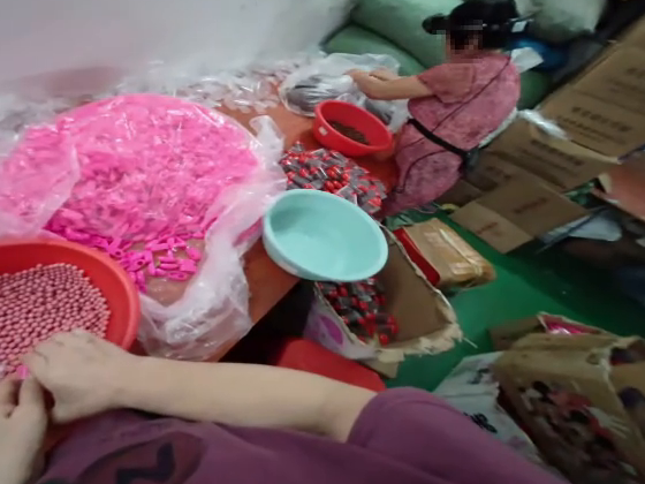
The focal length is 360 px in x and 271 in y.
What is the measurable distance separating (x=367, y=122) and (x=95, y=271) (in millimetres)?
1138

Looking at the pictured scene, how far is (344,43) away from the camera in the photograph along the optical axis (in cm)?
170.6

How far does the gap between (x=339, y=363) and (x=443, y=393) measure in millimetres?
901

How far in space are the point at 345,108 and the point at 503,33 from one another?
20.64 inches

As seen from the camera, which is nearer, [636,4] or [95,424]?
[95,424]

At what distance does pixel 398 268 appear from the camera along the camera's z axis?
1.329m

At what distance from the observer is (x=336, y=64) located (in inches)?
54.49

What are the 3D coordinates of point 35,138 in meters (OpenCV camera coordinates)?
(-0.590, -0.273, 0.618)

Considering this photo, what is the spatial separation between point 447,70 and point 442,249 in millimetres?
881

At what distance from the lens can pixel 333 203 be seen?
959 millimetres

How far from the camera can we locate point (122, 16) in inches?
28.36

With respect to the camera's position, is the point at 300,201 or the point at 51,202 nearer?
the point at 51,202

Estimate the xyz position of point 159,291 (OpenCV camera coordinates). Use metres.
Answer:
(-0.322, 0.131, 0.706)

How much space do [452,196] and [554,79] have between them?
1.207 meters

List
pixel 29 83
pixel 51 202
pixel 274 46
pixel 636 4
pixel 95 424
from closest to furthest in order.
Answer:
pixel 95 424 < pixel 51 202 < pixel 29 83 < pixel 274 46 < pixel 636 4

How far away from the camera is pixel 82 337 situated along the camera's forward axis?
402 millimetres

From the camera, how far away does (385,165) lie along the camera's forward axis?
136.3 cm

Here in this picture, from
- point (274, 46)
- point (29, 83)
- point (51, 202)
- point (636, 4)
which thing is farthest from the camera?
point (636, 4)

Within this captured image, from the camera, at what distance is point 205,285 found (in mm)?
678

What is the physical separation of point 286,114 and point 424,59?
2.795 feet

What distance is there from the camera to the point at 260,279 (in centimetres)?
82.5

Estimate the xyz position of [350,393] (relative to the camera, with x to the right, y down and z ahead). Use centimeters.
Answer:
(1.9, 17.1, 37.0)
